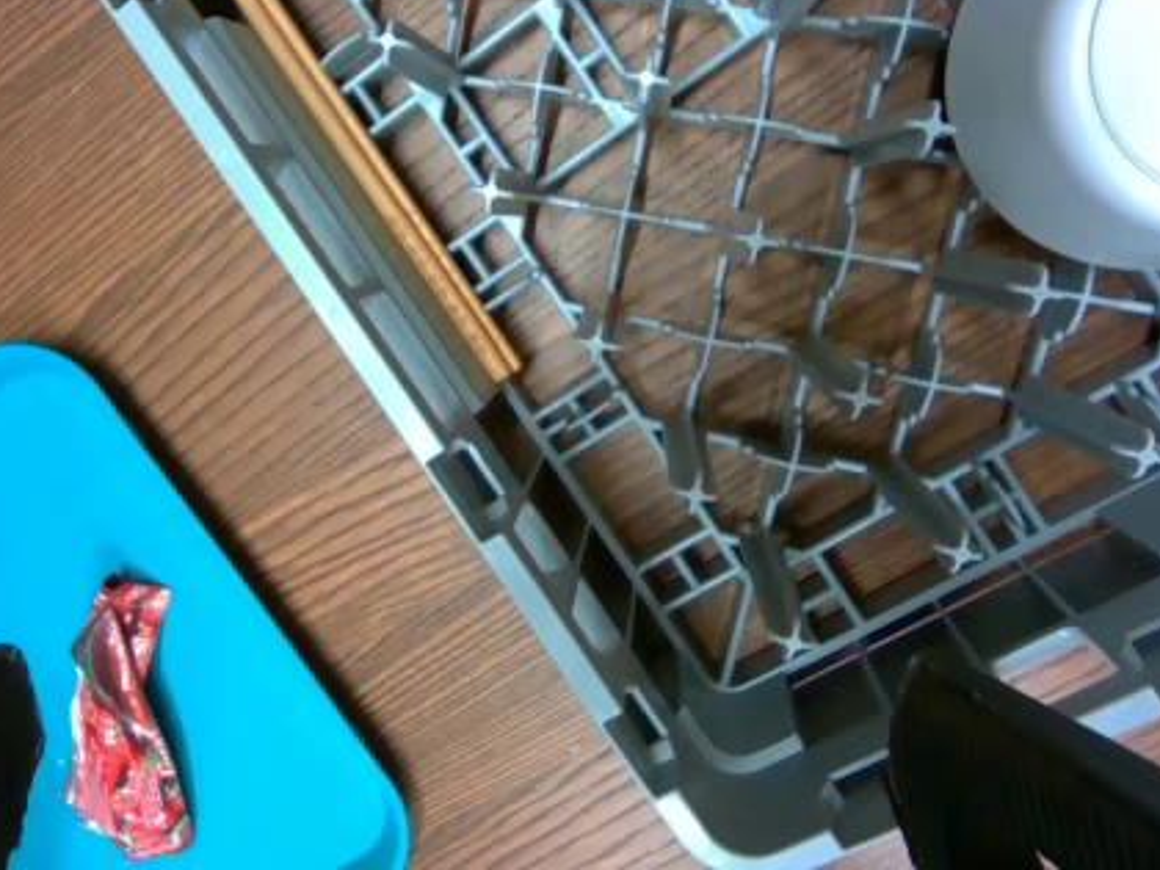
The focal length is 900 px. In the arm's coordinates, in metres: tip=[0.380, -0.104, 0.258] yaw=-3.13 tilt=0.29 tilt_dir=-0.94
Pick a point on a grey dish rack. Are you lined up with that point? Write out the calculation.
Grey dish rack: pixel (741, 727)
Spot straight below the gripper: (582, 333)
Error right in the picture ~ 0.062 m
Error up in the picture ~ -0.134 m
Picture right, in the arm's axes = (cos(yaw), sin(yaw)) = (cos(-3.13), sin(-3.13)) = (-1.000, -0.012)
Picture up, in the arm's axes = (-sin(yaw), cos(yaw)) = (0.012, -1.000)
Move = error right * picture right + error up * picture up = 0.062 * (-1.000, -0.012) + (-0.134) * (0.012, -1.000) = (-0.064, 0.133) m
Goal = tip + move = (0.380, -0.104) + (-0.064, 0.133) = (0.316, 0.029) m
Length of the move = sqrt((-0.064)**2 + 0.133**2) = 0.148 m
Lined up (within 0.02 m)? 0.148 >= 0.02, so no
